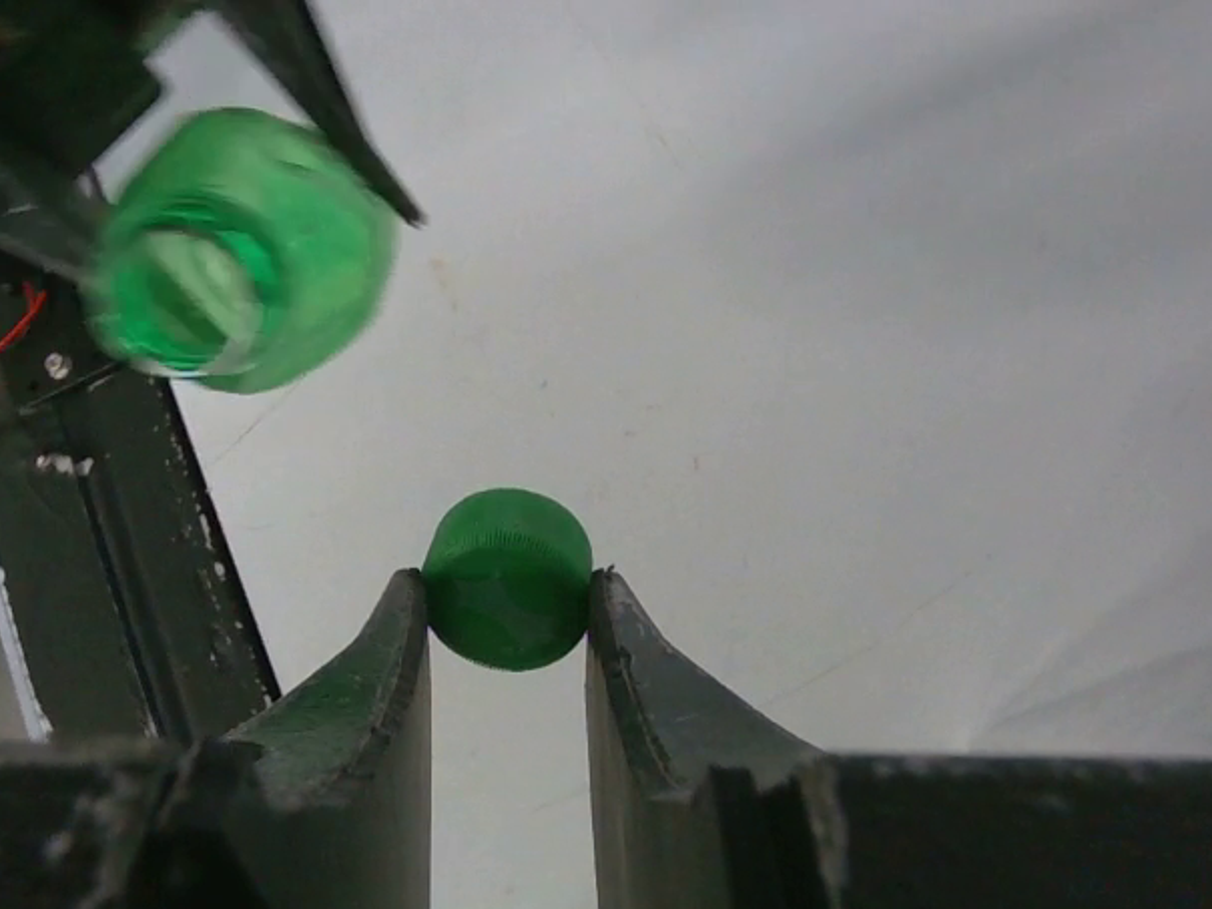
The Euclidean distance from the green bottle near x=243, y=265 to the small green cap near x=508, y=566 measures 70 millimeters.
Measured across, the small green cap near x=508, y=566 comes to 26 millimeters.
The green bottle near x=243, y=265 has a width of 53 millimeters.
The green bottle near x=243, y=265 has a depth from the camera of 148 millimeters.
